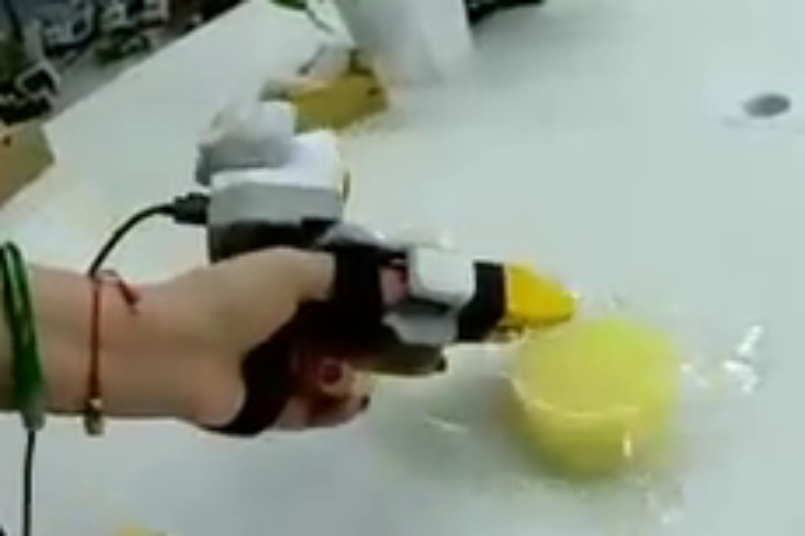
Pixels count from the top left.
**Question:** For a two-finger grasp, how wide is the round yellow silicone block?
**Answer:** 7.2cm.

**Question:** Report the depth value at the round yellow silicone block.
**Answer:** 32.7cm.

